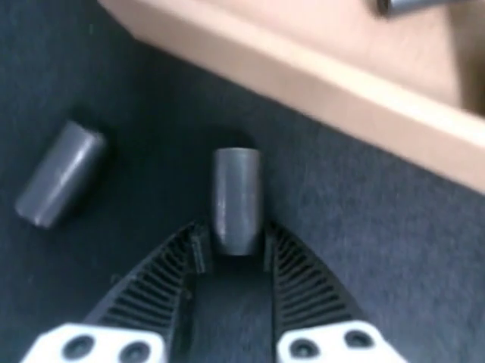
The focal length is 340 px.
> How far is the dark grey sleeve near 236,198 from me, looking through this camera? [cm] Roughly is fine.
12 centimeters
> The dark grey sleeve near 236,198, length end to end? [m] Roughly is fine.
0.04 meters
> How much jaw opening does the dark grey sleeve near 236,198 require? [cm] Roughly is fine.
2 centimeters
